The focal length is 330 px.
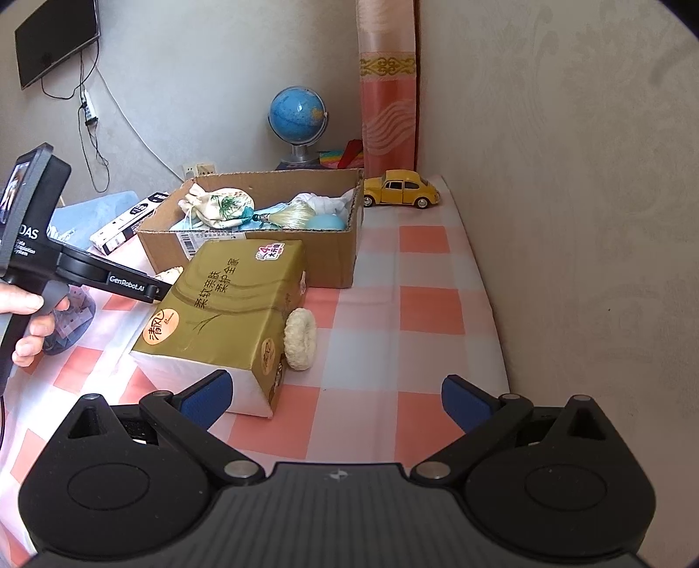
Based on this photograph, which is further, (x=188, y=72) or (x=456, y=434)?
(x=188, y=72)

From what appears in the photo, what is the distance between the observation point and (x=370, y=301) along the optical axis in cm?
29.1

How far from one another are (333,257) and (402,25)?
0.723 m

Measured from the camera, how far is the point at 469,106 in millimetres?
325

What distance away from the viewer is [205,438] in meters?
0.066

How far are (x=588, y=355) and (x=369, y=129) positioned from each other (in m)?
0.801

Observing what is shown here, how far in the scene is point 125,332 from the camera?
27.9 cm

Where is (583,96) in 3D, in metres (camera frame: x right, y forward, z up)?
(0.132, 0.113, 0.111)

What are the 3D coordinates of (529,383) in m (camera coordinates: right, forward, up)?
(0.133, 0.196, -0.059)

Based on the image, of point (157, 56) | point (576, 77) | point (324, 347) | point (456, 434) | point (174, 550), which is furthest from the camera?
point (157, 56)

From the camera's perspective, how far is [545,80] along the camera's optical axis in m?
0.148

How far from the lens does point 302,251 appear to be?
0.878 ft

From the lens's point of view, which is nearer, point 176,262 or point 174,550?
point 174,550

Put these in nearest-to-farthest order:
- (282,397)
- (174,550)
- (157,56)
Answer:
1. (174,550)
2. (282,397)
3. (157,56)

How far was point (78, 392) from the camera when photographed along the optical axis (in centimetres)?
22.3

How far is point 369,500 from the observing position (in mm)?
49

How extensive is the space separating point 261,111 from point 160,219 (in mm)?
1044

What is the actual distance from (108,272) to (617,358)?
0.302 meters

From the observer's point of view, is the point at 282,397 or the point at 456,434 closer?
the point at 456,434

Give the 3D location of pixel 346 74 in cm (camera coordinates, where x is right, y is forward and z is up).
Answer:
(2.4, 100.6, 84.0)

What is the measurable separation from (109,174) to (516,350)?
187.5cm

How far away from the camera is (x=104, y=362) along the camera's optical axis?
0.820 ft

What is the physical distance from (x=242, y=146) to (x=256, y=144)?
0.065m
